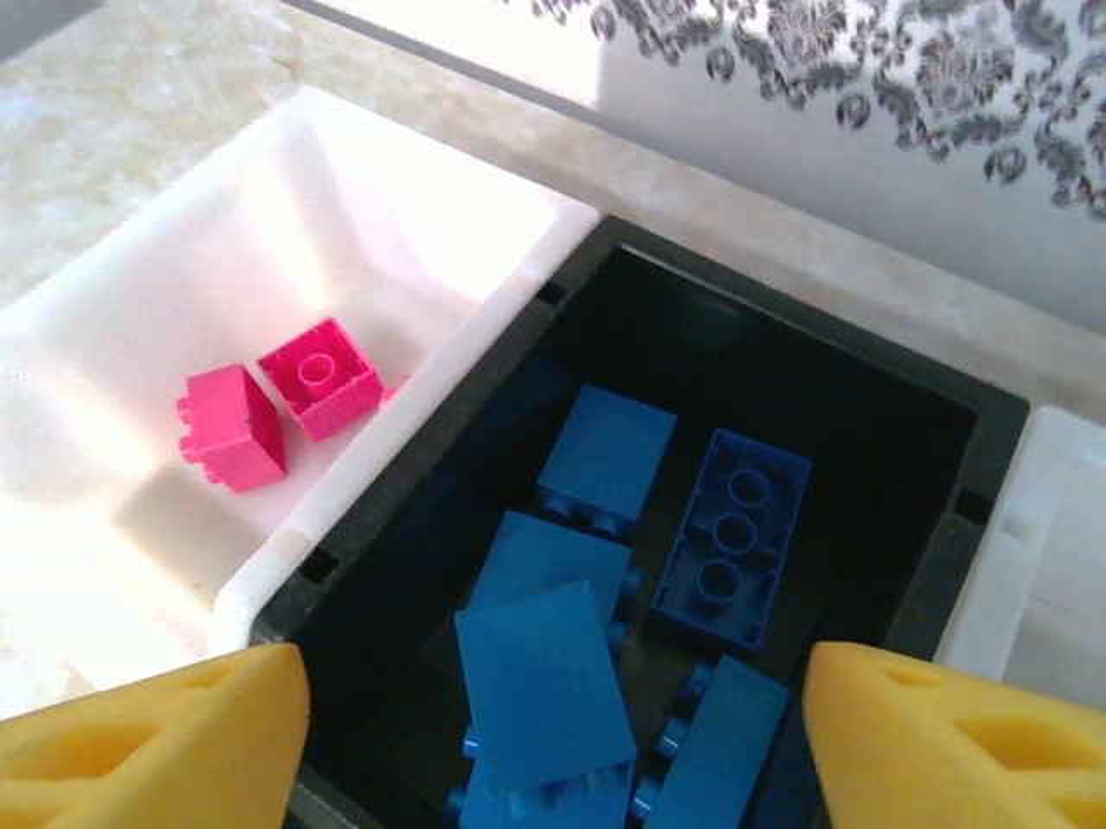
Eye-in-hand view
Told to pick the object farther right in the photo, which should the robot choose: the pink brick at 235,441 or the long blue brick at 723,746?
the long blue brick
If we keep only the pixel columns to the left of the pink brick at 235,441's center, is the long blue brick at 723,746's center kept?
no
